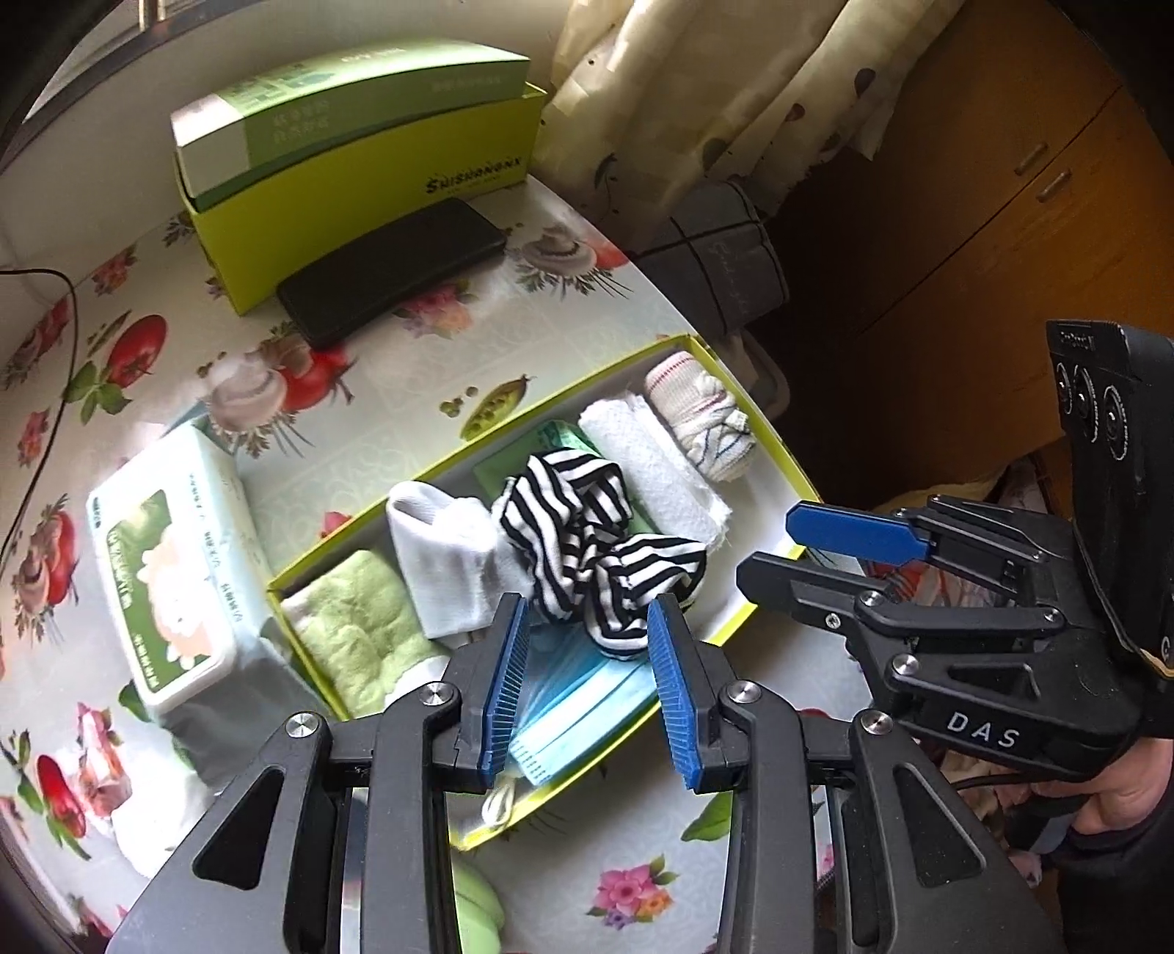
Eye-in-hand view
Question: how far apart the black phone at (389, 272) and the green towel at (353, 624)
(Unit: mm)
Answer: about 228 mm

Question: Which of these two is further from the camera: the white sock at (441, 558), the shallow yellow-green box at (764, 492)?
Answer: the shallow yellow-green box

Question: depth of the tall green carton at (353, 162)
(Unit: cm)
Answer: about 20.2 cm

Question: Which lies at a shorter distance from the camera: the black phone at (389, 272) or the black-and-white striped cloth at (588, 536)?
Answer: the black-and-white striped cloth

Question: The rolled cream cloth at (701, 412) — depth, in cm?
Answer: about 24.8 cm

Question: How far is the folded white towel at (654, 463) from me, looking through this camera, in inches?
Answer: about 9.4 in

